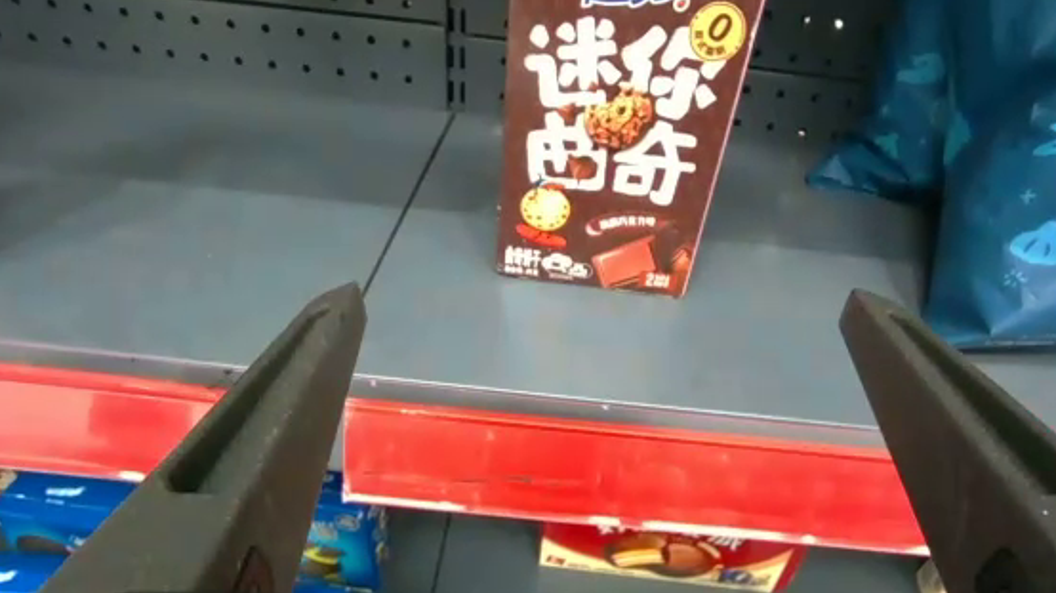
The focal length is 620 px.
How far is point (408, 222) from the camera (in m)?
0.327
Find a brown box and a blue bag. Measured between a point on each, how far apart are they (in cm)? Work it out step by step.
Brown box: at (628, 52), depth ≈ 23.7 cm
Blue bag: at (1055, 252), depth ≈ 25.7 cm
Offset in the image plane ≈ 19.5 cm
Depth offset = 25.7 − 23.7 = 2.0 cm
Total distance = √(offset in the image plane² + depth offset²) = √(19.5² + 2.0²) = 19.6 cm
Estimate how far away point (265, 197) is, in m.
0.332
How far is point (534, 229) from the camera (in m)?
0.284
